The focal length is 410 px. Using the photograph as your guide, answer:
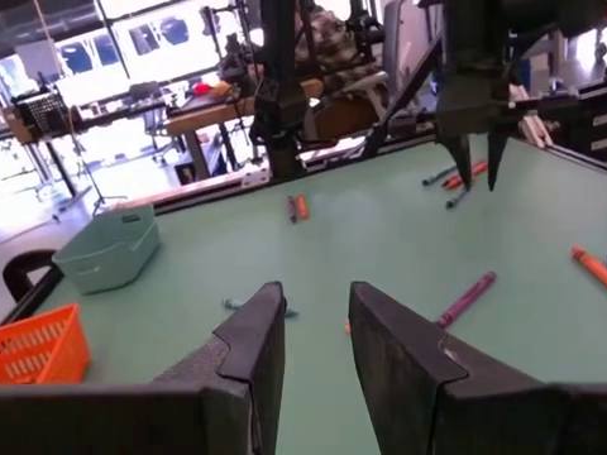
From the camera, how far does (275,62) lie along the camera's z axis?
616mm

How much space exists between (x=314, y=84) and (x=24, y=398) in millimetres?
2142

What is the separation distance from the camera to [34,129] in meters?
3.348

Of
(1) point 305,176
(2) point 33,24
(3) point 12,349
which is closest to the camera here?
(3) point 12,349

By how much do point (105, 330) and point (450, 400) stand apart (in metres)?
0.461

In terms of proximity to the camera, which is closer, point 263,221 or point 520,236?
point 520,236

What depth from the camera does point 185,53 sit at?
11.409ft

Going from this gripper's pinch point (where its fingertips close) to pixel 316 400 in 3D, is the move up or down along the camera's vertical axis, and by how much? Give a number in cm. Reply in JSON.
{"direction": "down", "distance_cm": 10.6}

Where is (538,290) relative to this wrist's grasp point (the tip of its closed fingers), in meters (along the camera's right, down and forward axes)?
(0.197, 0.034, 0.252)

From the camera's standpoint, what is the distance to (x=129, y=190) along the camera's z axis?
3351 millimetres

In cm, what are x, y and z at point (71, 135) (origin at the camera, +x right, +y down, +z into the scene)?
(-201.0, -79.4, 341.6)

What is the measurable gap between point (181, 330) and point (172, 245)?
214mm

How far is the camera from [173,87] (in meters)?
3.496

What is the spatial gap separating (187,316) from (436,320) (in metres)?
0.250

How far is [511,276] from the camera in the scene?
384 millimetres

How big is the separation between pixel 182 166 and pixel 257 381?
2.807m

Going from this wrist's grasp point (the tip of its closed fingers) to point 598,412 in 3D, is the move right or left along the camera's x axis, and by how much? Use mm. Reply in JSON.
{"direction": "right", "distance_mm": 22}

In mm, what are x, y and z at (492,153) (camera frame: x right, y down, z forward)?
(204, -80, 456)

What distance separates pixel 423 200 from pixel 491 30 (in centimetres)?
21.5

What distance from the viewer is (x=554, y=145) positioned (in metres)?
0.607

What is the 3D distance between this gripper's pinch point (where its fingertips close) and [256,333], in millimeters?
37

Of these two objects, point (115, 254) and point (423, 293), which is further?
point (115, 254)

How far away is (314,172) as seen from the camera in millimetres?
735

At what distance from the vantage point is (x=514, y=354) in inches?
11.92

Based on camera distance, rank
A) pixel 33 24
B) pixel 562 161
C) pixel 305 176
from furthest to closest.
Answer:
pixel 33 24 → pixel 305 176 → pixel 562 161

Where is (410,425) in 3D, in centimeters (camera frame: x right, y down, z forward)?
(1.8, 3.3, 6.9)

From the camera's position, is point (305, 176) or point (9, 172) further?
point (9, 172)
